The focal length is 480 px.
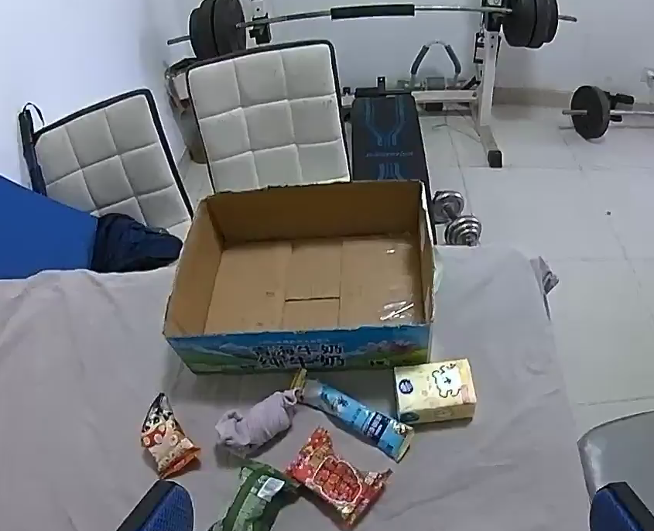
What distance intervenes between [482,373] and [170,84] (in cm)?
196.3

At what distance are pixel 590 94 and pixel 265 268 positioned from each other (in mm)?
2017

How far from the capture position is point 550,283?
0.737 metres

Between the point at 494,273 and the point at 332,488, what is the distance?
0.393 meters

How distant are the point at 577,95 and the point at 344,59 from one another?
3.809 ft

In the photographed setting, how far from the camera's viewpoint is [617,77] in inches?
83.41

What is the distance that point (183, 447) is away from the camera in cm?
53.9

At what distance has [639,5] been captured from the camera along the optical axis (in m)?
1.776

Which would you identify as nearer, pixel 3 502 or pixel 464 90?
pixel 3 502

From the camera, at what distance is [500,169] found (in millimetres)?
1975

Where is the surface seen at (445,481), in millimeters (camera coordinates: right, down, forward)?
(132, 246, 493)

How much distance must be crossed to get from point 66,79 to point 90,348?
103.8cm

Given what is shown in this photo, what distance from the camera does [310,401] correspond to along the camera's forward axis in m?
0.585

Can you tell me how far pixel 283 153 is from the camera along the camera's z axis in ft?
4.274

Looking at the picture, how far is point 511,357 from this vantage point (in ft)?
1.934

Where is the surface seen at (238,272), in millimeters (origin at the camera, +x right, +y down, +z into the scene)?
(-138, 8, 739)

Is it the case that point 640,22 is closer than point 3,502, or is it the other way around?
point 3,502

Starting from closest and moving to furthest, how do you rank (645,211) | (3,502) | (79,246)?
(3,502)
(79,246)
(645,211)

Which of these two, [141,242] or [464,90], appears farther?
[464,90]

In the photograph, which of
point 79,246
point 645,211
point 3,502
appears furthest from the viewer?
point 645,211

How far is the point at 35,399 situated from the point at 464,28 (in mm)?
2176

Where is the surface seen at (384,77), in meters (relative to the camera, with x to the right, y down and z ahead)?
(0.253, -0.942, 2.231)

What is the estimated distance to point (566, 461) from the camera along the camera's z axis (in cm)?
49.0
